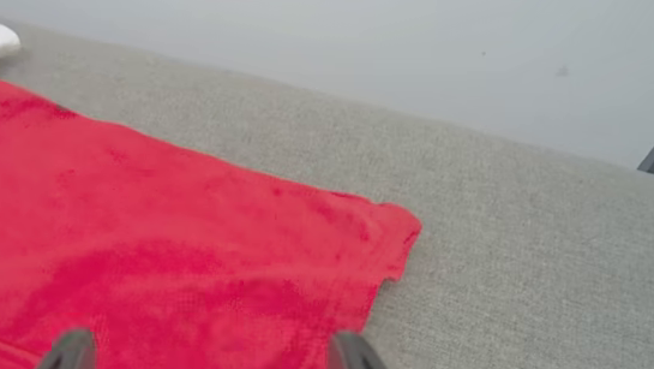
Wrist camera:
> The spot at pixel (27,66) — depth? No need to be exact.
39 centimetres.
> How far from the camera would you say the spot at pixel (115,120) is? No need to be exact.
36 centimetres.
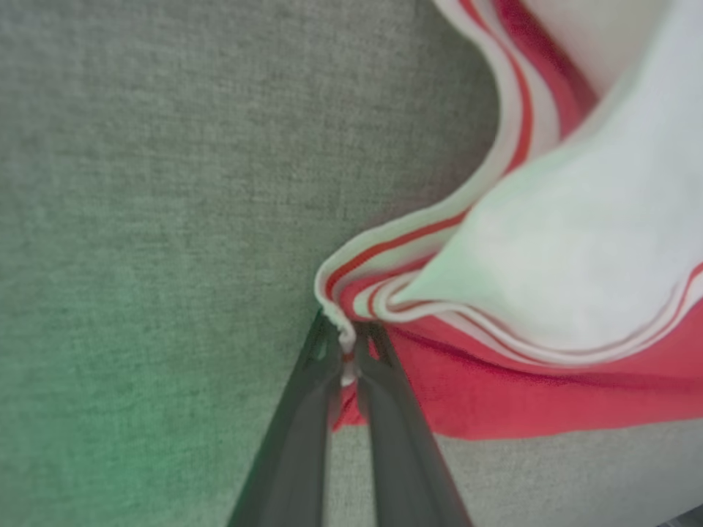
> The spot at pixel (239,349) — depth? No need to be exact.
8 centimetres.
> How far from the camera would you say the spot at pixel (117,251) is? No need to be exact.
7 centimetres.
